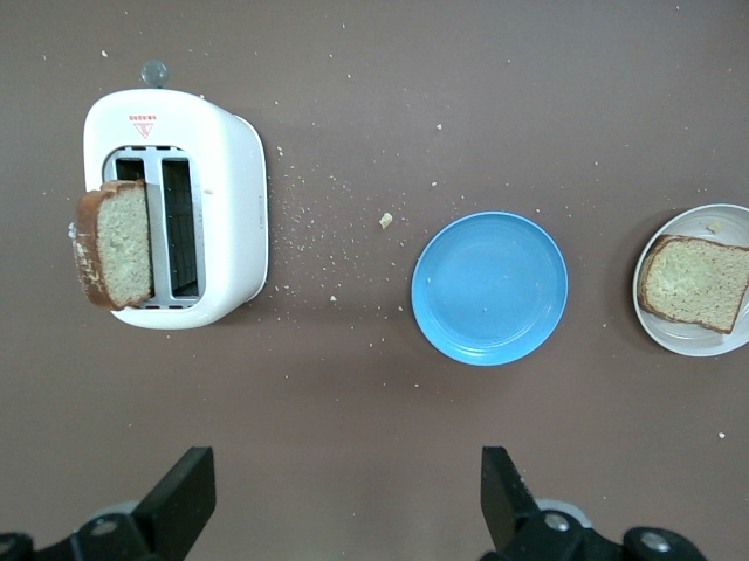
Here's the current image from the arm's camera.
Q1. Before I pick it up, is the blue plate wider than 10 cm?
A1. Yes

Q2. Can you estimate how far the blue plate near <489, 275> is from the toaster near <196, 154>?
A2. About 37.1 cm

